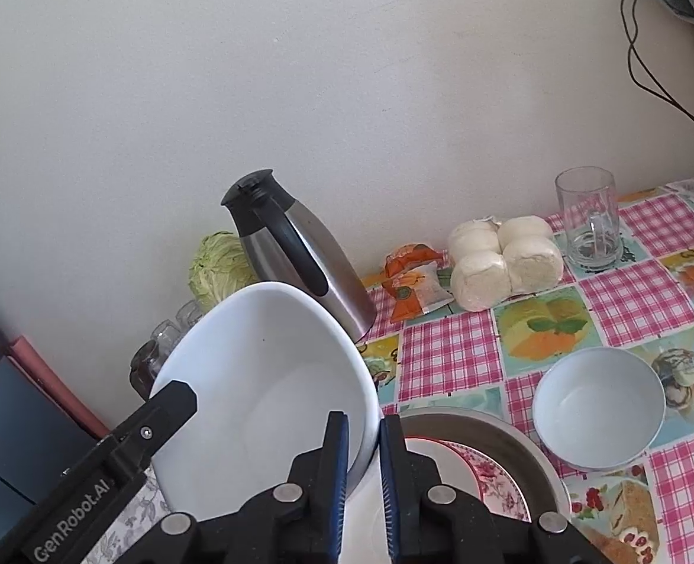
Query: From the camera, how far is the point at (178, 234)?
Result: Roughly 72 centimetres.
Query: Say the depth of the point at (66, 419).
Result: Roughly 110 centimetres.
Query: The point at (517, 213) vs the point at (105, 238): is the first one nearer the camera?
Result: Yes.
